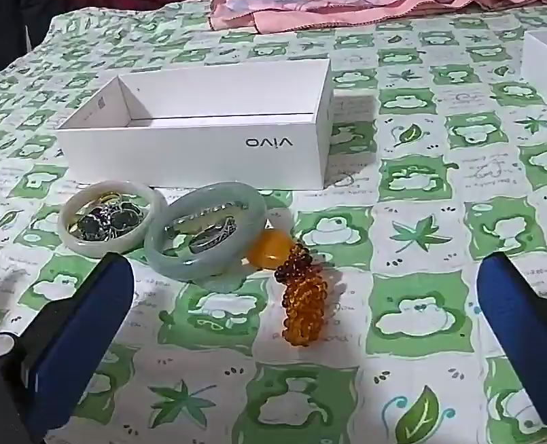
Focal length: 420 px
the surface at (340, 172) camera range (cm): 25
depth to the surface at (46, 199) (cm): 28
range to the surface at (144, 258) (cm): 22
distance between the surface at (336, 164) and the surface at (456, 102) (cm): 12
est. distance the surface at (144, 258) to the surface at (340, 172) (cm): 13
